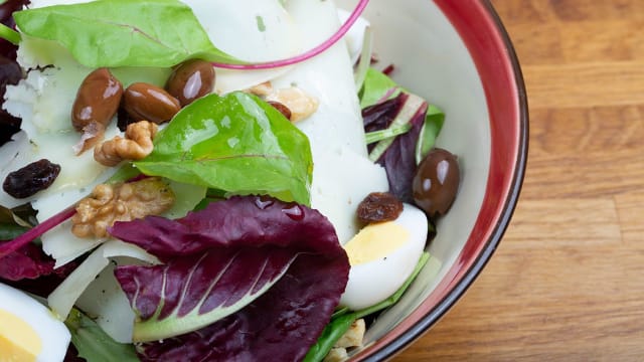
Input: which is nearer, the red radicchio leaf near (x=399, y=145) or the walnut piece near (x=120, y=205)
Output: The walnut piece
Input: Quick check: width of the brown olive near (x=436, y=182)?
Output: 15mm
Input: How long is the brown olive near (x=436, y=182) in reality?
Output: 23mm
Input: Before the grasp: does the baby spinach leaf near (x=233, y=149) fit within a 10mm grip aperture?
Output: No
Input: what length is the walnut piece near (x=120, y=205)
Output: 31mm
